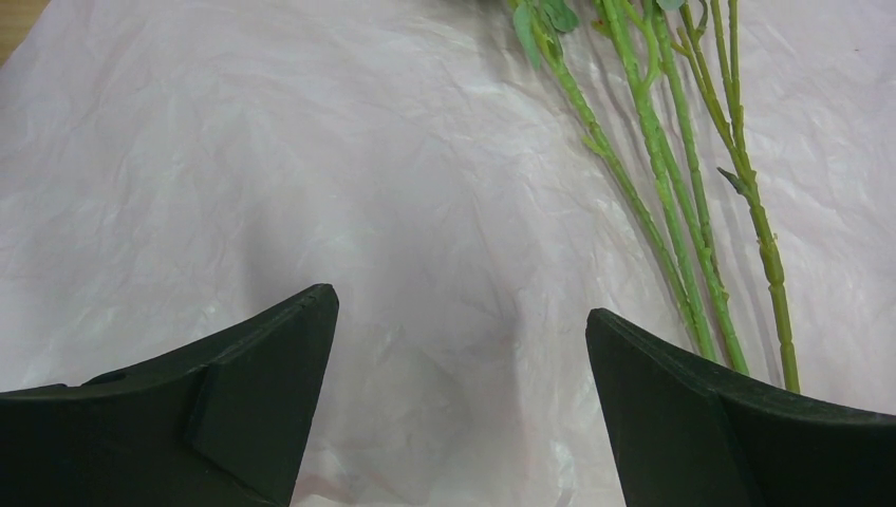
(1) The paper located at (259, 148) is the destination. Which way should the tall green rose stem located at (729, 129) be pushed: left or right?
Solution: left
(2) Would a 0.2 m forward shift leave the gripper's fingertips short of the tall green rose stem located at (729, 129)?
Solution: nope
